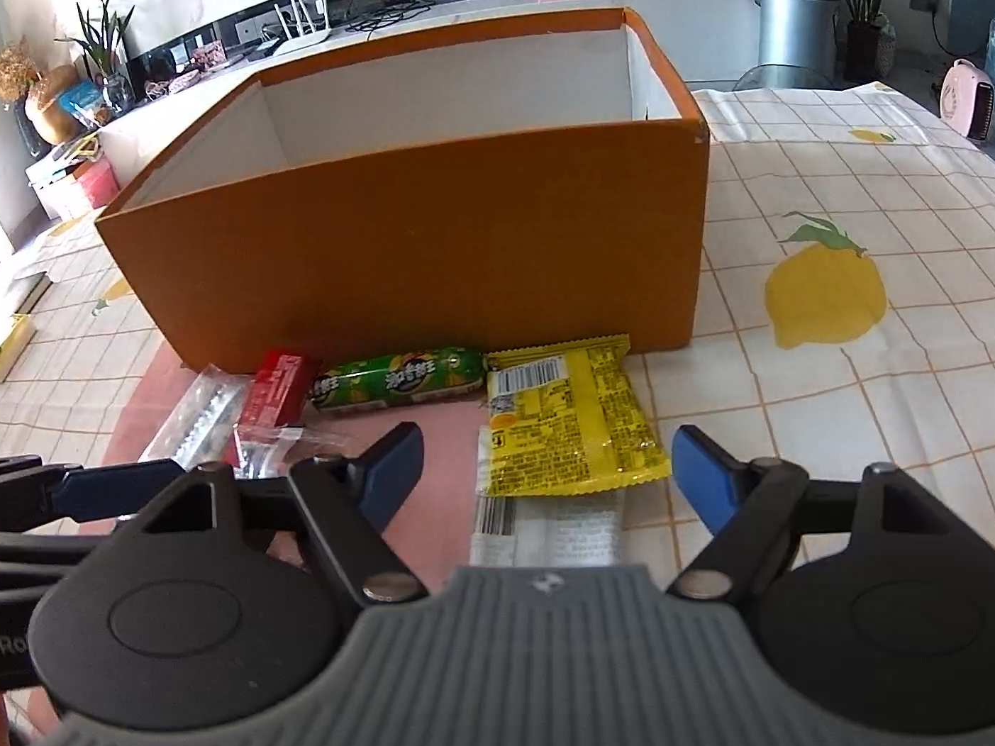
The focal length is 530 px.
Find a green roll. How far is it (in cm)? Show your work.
Location: (398, 379)
Edges: (393, 355), (400, 407)
Size in pixels = sqrt((400 - 393)^2 + (407 - 355)^2) = 52 px
Physical size ≈ 2.4 cm
Distance from the camera = focal length * physical size / size in pixels = 530 * 2.4 / 52 = 24.5 cm
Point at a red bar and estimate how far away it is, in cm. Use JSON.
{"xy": [274, 390], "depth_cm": 21.7}
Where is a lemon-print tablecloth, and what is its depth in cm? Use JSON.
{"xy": [877, 397], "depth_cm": 21.3}
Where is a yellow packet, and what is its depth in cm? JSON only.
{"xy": [565, 418], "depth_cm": 20.4}
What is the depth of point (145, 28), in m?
1.448
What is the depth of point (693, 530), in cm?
18.6
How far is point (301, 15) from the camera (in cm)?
151.5
